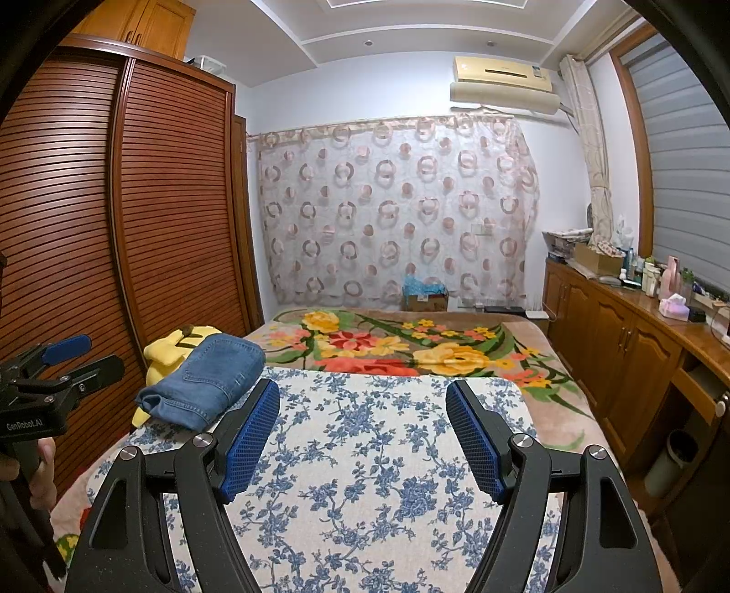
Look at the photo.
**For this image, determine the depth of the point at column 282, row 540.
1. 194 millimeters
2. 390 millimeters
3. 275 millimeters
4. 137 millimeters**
3

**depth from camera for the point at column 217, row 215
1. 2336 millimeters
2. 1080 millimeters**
2

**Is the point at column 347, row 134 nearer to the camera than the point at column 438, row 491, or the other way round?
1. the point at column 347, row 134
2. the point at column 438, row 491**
2

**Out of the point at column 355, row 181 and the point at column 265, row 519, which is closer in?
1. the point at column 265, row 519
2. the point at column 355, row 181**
1

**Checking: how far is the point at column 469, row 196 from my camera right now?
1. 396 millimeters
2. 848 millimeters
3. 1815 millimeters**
3

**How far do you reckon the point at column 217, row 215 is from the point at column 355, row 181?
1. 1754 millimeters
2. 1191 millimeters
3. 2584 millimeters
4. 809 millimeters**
2

